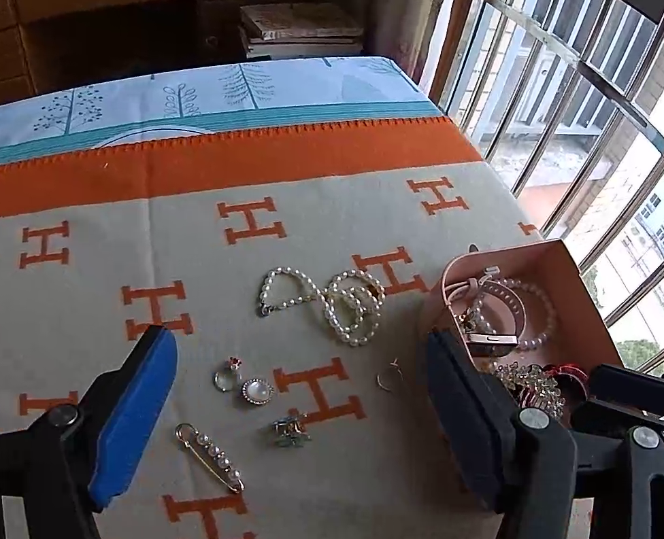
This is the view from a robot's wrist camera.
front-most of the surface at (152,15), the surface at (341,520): surface at (341,520)
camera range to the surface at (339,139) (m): 0.402
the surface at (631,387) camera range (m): 0.173
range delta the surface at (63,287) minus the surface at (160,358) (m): 0.157
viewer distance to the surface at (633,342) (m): 0.610
